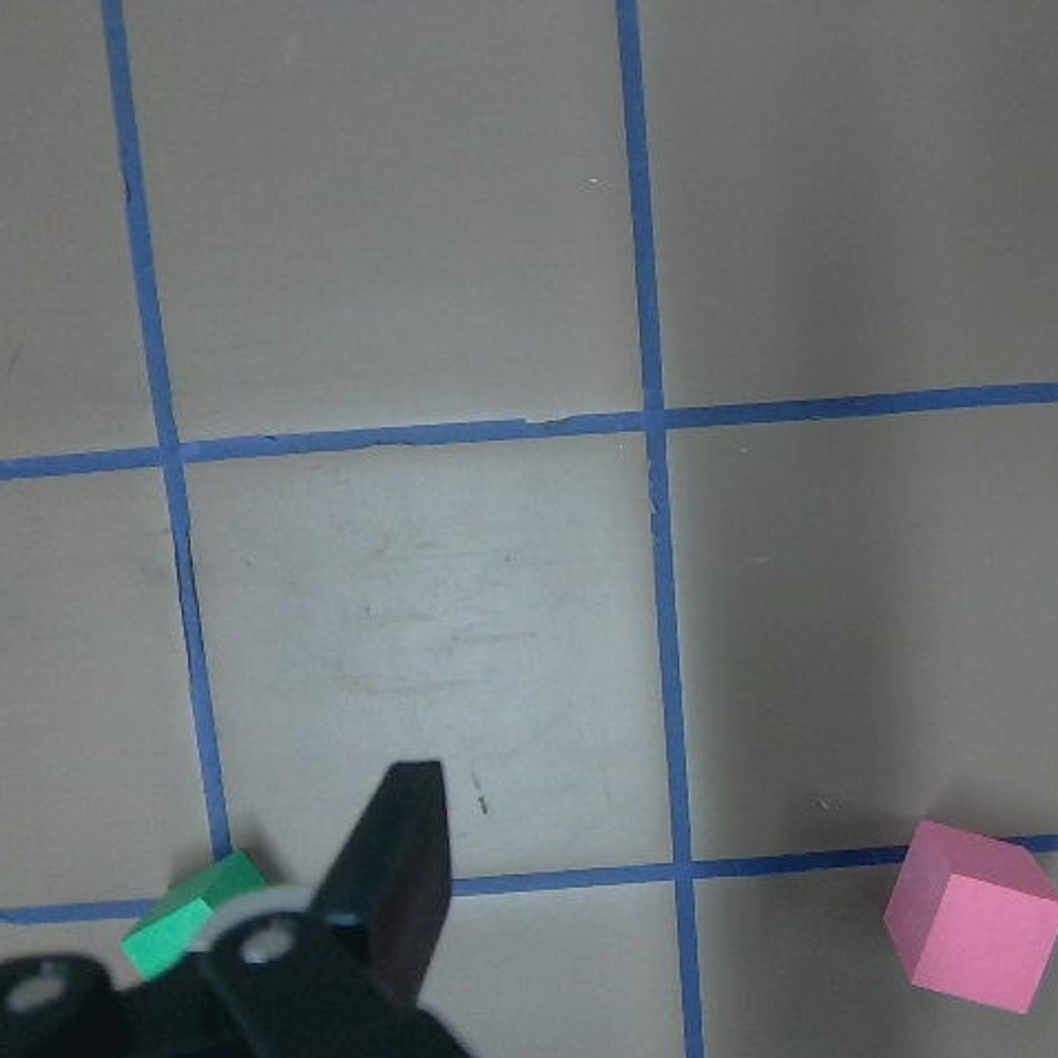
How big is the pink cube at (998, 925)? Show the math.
True size ≈ 8.0 cm
Edges: (895, 891), (1054, 944)
Size in the image = √((1054 - 895)² + (944 - 891)²) = 168 px
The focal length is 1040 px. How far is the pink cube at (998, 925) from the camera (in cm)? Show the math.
Distance from the camera = focal length · true size / size in the image = 1040 · 8.0 / 168 = 49.5 cm
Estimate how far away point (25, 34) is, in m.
0.475
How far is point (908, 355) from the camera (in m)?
0.506
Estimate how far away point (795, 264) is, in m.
0.498
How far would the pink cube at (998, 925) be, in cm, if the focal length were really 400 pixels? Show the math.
Distance from the camera = focal length · true size / size in the image = 400 · 8.0 / 168 = 19.0 cm
